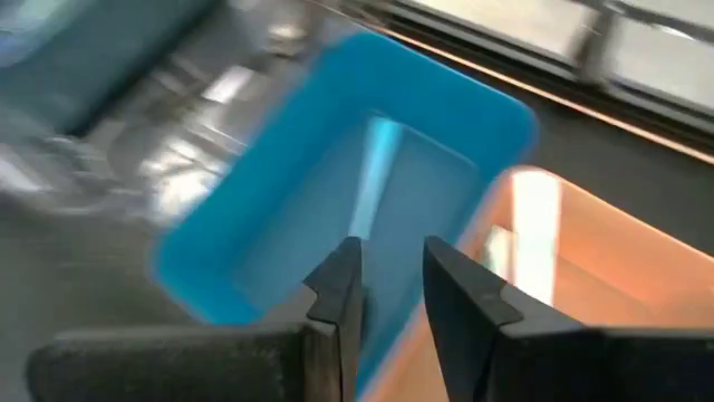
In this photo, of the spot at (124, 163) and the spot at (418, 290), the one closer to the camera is the spot at (418, 290).
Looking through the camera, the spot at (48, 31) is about twenty-five centimetres away.
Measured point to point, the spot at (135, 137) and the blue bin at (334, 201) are seventeen centimetres apart.
